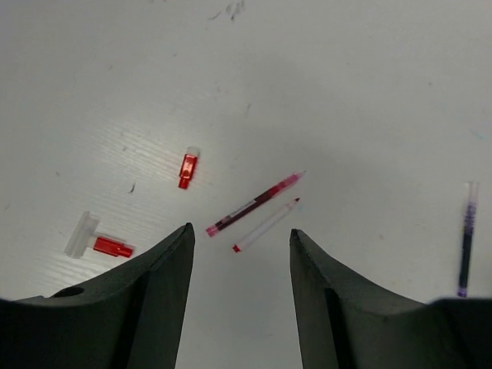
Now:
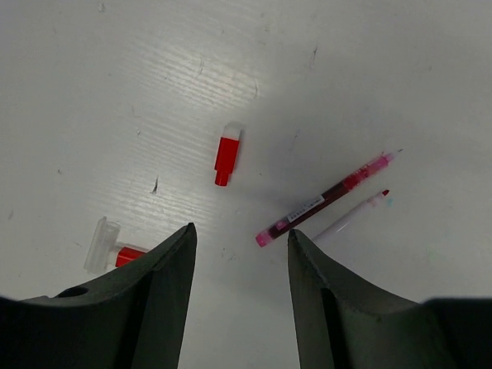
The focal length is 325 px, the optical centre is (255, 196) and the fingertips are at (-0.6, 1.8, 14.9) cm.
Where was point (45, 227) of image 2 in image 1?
[35, 217]
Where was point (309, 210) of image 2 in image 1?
[245, 209]
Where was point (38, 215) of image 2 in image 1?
[31, 208]
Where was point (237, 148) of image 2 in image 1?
[195, 163]
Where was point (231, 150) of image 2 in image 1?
[191, 164]
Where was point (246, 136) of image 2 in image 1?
[201, 156]
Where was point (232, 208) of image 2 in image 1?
[190, 206]
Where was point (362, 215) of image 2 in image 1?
[282, 215]
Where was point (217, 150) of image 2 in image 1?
[181, 163]
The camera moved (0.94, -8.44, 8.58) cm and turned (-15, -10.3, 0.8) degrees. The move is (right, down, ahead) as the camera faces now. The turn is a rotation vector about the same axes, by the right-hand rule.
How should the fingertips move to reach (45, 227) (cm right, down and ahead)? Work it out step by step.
Same point in image 1: (35, 217)
Lens distortion: small
Without the rotation = (35, 217) rotated by (15, 10.3, -0.8) degrees = (109, 135)
Shift in y = 135 - 227 = -92 px
Pixels from centre = 135 - 196 = -61 px
Depth = (focal length · move down - pixels from centre · move ahead) / shift = (325 · (-8.44) - (-61) · 8.58) / (-92) = (-2743 - (-523.38)) / (-92) = -2219.62 / (-92) = 24.1 cm
Right of the camera ≈ -15.8 cm
Down from the camera ≈ 2.3 cm
Offset = (right, down, depth) - fingertips = (-15.8, 2.3, 24.1) - (-0.6, 1.8, 14.9) = (-15.2, 0.5, 9.2) cm
If I closed now, would that point be between the fingertips? no
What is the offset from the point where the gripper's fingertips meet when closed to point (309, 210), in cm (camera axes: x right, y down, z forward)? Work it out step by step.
Same point in image 1: (245, 209)
Lens distortion: small
Without the rotation = (245, 209) rotated by (15, 10.3, -0.8) degrees = (304, 122)
Shift in y = 122 - 210 = -88 px
Pixels from centre = 122 - 196 = -74 px
Depth = (focal length · move down - pixels from centre · move ahead) / shift = (325 · (-8.44) - (-74) · 8.58) / (-88) = (-2743 - (-634.92)) / (-88) = -2108.08 / (-88) = 24.0 cm
Right of the camera = (x - centre x) · depth / focal length = (309 - 255) · 24.0 / 325 = 4.0 cm
Down from the camera = (y - centre y) · depth / focal length = (210 - 196) · 24.0 / 325 = 1.0 cm
Offset = (right, down, depth) - fingertips = (4.0, 1.0, 24.0) - (-0.6, 1.8, 14.9) = (4.6, -0.8, 9.1) cm
If I closed now, would that point be between the fingertips? no
